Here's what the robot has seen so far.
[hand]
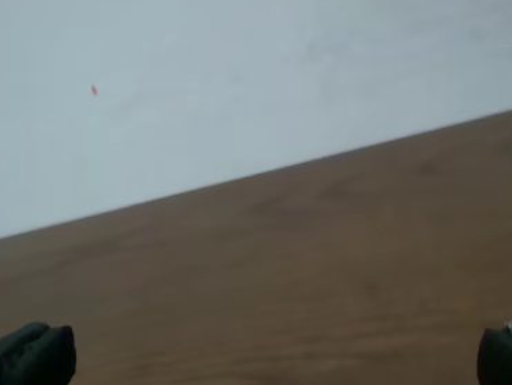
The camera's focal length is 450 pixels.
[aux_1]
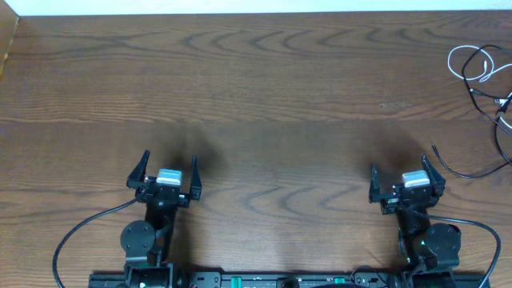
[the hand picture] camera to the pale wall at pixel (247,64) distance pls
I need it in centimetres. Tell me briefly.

About 56.4 cm from the camera.

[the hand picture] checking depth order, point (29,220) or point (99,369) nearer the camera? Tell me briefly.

Point (99,369) is closer.

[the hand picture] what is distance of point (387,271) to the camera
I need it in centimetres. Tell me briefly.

About 38.2 cm from the camera.

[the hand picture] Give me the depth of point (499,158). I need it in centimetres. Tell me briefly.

That's 49.3 cm.

